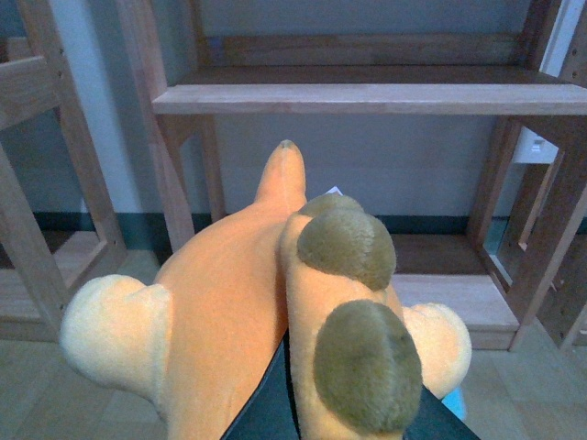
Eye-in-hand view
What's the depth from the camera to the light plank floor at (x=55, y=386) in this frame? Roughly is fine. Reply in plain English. 67 cm.
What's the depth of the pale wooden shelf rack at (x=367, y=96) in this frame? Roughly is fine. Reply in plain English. 49 cm.
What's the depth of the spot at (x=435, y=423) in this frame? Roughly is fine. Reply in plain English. 6 cm.
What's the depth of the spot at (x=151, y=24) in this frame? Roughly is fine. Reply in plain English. 47 cm.
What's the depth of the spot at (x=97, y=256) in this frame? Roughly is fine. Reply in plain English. 88 cm.
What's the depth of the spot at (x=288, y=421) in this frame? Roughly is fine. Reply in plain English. 6 cm.
